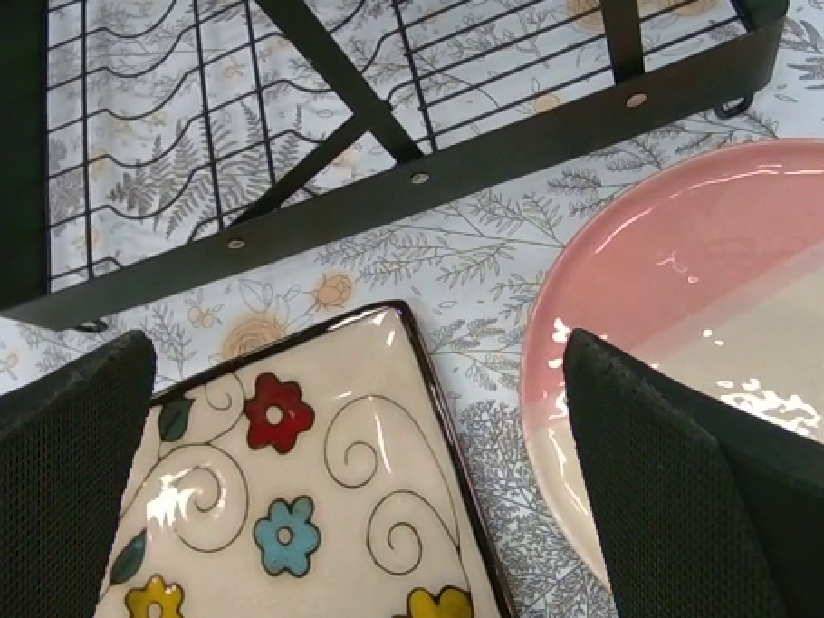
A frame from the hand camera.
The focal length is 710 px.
L/R of the pink-and-cream plate at [766, 272] w.r.t. gripper: right
depth of the pink-and-cream plate at [766, 272] (cm): 29.2
camera-to-square flowered plate at [303, 537] distance (cm): 33.2
the rack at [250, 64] depth from viewpoint (cm): 44.3
the rack side relative to gripper (left/right): left
L/R offset from the gripper to the square flowered plate at [303, 537] (cm): 2.7 left
